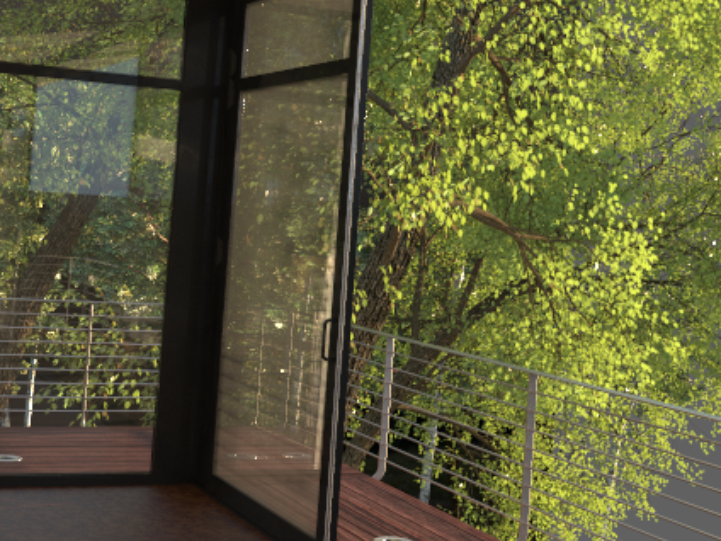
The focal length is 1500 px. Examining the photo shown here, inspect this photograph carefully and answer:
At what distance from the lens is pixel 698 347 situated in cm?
1903

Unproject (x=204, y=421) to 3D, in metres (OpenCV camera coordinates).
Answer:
(-0.78, 0.75, 7.78)

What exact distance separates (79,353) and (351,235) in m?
2.05

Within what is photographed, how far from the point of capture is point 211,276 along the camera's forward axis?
7768mm

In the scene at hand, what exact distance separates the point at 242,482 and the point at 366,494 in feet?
2.93

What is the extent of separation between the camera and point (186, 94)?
302 inches

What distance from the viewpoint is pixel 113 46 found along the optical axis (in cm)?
751

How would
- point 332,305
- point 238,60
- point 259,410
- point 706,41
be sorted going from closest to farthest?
point 332,305 < point 259,410 < point 238,60 < point 706,41

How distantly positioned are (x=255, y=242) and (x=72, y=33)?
1.43 m

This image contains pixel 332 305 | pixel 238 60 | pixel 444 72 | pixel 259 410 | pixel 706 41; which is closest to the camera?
pixel 332 305

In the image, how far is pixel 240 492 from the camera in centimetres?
706

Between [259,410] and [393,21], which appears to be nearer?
[259,410]

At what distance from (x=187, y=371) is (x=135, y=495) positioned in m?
0.69

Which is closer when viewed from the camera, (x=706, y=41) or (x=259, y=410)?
(x=259, y=410)

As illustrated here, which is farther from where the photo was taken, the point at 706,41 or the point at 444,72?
the point at 706,41

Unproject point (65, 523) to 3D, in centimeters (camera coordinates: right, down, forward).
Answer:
(-127, 108, 674)

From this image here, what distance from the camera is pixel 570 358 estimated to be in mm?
12452

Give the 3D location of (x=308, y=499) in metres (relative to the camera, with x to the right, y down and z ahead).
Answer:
(-0.21, 0.92, 6.24)

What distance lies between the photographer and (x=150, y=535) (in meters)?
6.59

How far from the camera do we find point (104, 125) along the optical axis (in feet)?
24.7

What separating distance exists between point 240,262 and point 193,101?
95 centimetres

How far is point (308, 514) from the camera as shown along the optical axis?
20.4ft

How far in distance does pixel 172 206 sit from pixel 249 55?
90 centimetres
